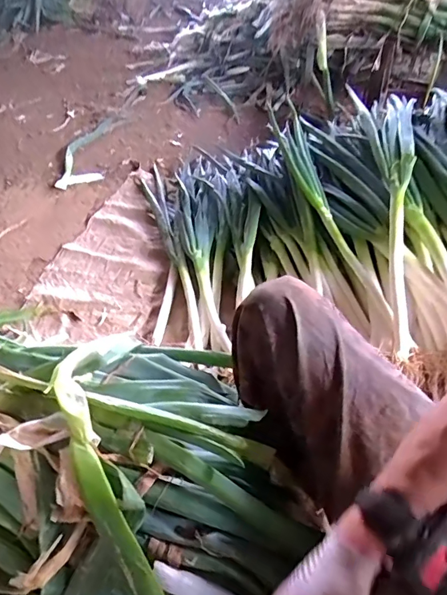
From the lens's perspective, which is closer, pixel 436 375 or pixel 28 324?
pixel 436 375

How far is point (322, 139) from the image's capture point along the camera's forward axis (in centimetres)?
118.8

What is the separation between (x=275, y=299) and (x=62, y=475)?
305 millimetres

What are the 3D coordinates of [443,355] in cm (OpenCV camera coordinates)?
(39.7, 10.5, 78.0)

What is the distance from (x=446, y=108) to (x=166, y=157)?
1.000 meters

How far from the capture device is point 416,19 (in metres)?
1.882

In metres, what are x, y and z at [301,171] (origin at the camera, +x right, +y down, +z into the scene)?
(0.195, -0.315, 1.081)

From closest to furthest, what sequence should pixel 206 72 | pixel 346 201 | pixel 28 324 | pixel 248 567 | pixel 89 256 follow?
pixel 248 567, pixel 346 201, pixel 28 324, pixel 89 256, pixel 206 72

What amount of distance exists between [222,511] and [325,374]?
186 mm

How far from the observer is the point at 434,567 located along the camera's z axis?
1.191 ft

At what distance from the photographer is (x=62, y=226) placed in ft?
4.892

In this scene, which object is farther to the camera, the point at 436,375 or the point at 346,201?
the point at 346,201

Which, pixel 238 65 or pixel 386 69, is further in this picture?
pixel 238 65

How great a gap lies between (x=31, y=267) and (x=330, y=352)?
1.121 m

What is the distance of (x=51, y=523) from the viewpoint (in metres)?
0.446

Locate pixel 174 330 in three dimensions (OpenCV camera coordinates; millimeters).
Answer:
(-129, 86, 1132)

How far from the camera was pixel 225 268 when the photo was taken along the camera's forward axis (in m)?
1.250

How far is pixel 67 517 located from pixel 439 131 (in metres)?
1.084

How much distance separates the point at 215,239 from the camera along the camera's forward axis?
48.85 inches

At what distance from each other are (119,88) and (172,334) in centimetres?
163.8

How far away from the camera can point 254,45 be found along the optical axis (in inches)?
94.44

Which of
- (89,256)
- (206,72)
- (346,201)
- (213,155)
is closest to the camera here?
(346,201)

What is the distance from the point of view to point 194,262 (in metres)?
1.179
